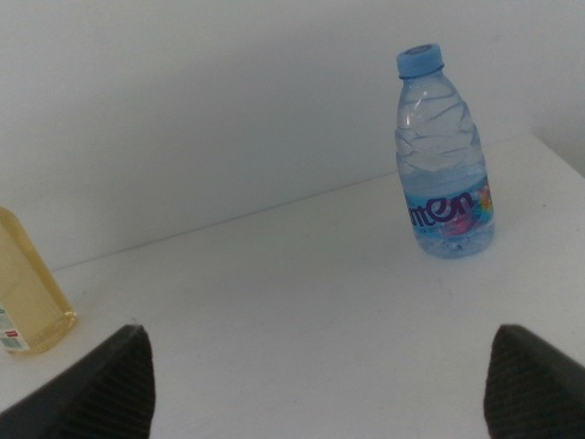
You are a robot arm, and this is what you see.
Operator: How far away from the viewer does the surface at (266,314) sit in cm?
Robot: From where the picture was taken, the surface at (266,314) is about 45.8 cm away.
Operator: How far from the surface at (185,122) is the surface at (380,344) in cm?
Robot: The vector from the surface at (380,344) to the surface at (185,122) has a length of 34.9 cm.
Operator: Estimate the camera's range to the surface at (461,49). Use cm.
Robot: The camera sees the surface at (461,49) at a depth of 56.1 cm.
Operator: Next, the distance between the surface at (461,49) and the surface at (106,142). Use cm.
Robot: The 3D distance between the surface at (461,49) and the surface at (106,142) comes to 39.6 cm.
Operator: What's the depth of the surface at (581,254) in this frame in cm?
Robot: The estimated depth of the surface at (581,254) from the camera is 39.8 cm.
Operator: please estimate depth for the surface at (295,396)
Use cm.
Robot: In camera coordinates, the surface at (295,396) has a depth of 36.1 cm.
